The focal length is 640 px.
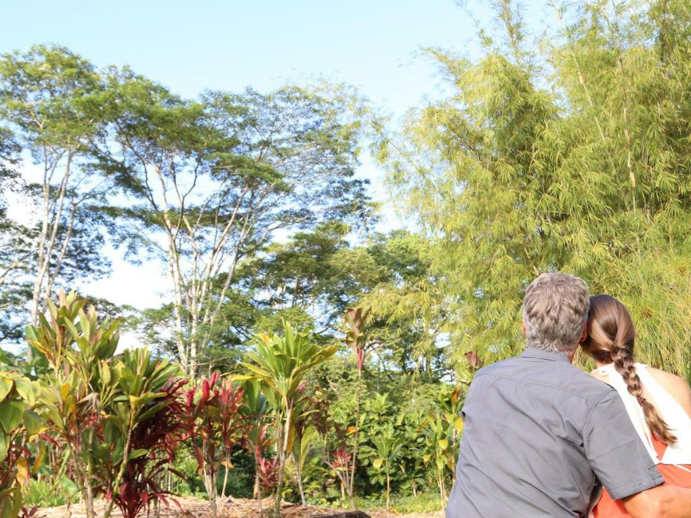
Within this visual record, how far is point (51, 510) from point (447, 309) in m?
4.33

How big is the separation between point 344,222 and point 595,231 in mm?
10923

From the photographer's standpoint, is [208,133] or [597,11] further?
[208,133]

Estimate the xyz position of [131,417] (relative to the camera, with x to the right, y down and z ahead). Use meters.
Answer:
(-0.93, 0.69, 2.82)

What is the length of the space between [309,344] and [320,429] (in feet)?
4.76

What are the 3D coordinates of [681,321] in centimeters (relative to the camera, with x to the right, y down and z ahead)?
(187, 35, 357)

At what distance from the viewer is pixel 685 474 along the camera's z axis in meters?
1.17

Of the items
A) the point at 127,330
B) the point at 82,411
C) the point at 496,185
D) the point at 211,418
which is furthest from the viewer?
the point at 127,330

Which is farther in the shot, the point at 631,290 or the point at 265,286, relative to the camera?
the point at 265,286

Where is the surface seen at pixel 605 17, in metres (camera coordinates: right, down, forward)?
(2.29, -2.13, 5.63)

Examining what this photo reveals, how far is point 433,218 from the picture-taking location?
20.4ft

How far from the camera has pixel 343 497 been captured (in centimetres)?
574

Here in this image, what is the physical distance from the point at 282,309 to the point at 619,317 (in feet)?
44.7

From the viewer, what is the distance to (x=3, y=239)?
1413 centimetres

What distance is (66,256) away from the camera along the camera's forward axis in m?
14.8

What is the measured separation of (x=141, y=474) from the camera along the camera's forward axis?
10.0 feet

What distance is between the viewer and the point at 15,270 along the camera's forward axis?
14244 millimetres

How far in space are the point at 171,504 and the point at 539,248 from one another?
351 cm

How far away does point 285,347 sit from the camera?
3458mm

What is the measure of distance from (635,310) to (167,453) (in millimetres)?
2801

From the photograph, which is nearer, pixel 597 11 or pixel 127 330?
pixel 597 11

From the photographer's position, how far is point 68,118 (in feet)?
42.9

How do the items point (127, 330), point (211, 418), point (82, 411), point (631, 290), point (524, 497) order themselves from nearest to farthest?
point (524, 497) → point (82, 411) → point (211, 418) → point (631, 290) → point (127, 330)
